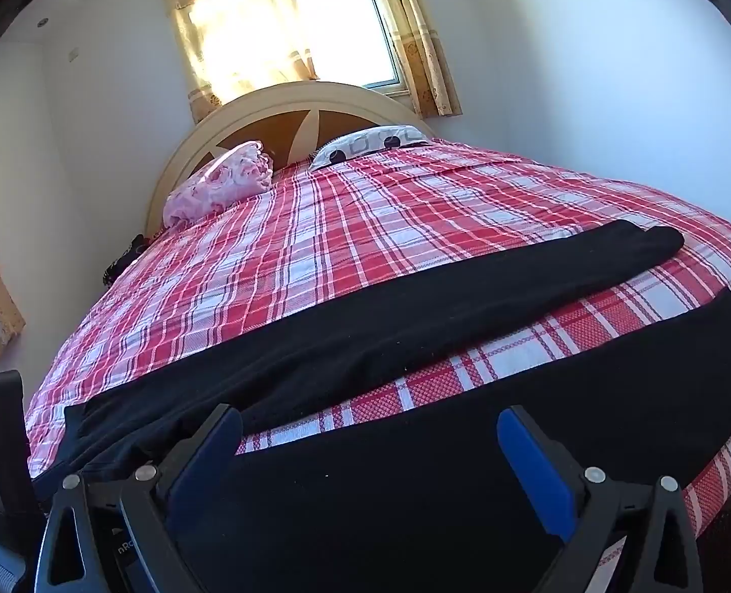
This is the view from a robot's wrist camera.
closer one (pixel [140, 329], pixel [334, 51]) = pixel [140, 329]
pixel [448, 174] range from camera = 80 cm
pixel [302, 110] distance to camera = 153 cm
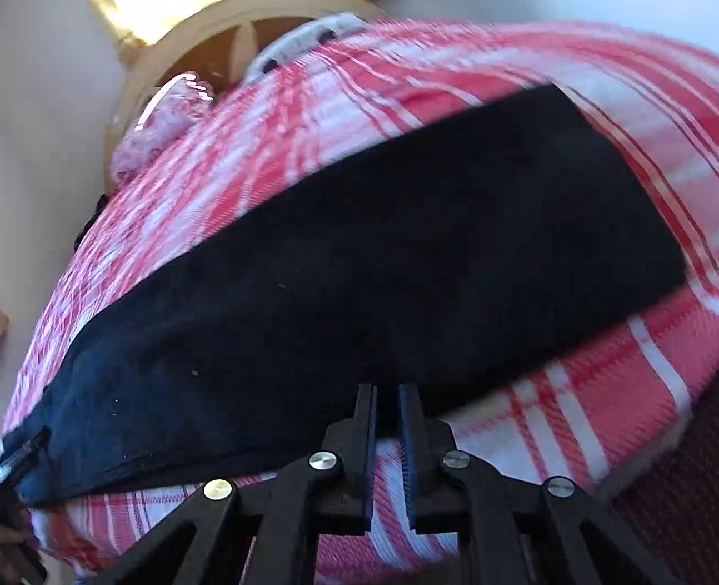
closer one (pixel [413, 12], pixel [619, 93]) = pixel [619, 93]
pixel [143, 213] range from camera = 57 cm
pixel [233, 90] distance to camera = 143 cm
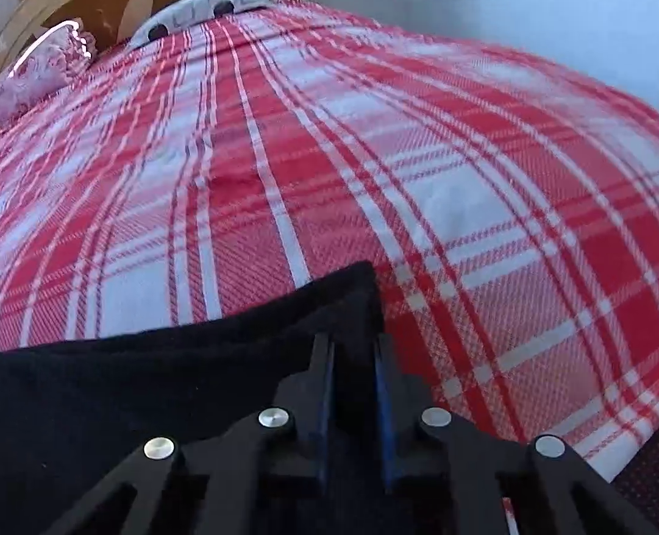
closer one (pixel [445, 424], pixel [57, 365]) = pixel [445, 424]
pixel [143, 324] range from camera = 16 cm
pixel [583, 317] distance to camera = 13 cm
